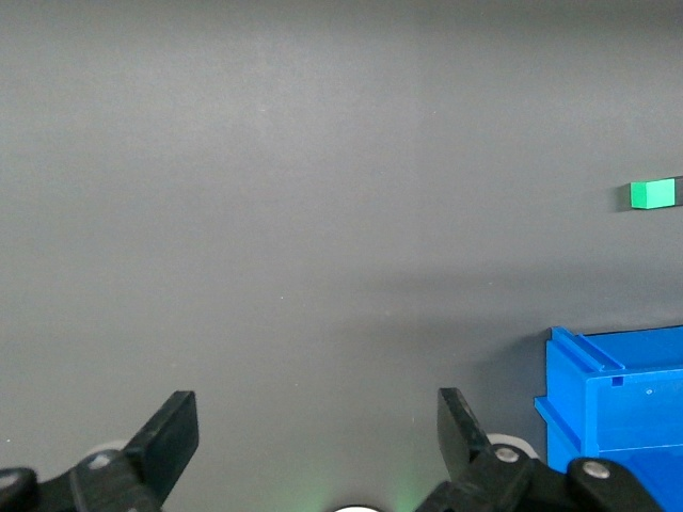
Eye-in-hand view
Prompt: What is the Euclidean distance between the point at column 275, row 467 and the point at column 172, row 182?
[a] 885 mm
[b] 474 mm
Response: b

Prompt: Give me the range from the camera to the point at column 172, row 182.
[a] 579 mm
[b] 339 mm
Response: a

Prompt: Does the point at column 275, row 467 lie beyond 330 mm of the camera?
[a] Yes
[b] No
Response: a

Prompt: Quick check: how far is the point at column 637, row 166 from the point at column 276, row 140?
[a] 341 mm
[b] 497 mm
Response: b

Prompt: Estimate the distance that separates the point at column 79, row 370 and the point at column 128, row 230.
[a] 25 mm
[b] 242 mm
[c] 54 mm
[d] 114 mm
Response: b

Prompt: How far away from the viewer does the point at column 276, row 140 sit?
[a] 565 mm
[b] 878 mm
[c] 234 mm
[d] 363 mm
Response: a

Prompt: Is the point at column 79, row 370 more than 300 mm from where the picture was taken?
[a] Yes
[b] No
Response: a

